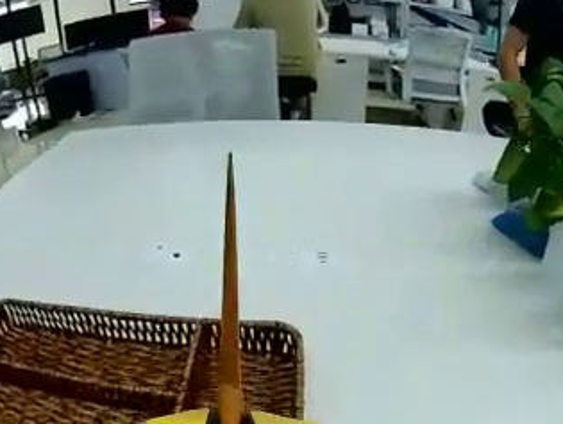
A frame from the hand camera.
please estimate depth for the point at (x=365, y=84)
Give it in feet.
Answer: It's roughly 9.1 feet from the lens.
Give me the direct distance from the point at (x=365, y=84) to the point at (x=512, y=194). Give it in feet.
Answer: Best guess: 8.3 feet.
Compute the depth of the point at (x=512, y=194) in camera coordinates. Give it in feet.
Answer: About 1.5 feet from the camera.
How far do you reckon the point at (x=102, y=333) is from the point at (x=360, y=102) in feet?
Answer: I'd say 9.1 feet.
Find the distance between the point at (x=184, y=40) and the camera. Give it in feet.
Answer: Approximately 3.4 feet.
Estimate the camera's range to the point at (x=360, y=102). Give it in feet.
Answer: Close to 9.3 feet.
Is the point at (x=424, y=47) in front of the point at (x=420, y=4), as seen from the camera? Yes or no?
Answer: yes
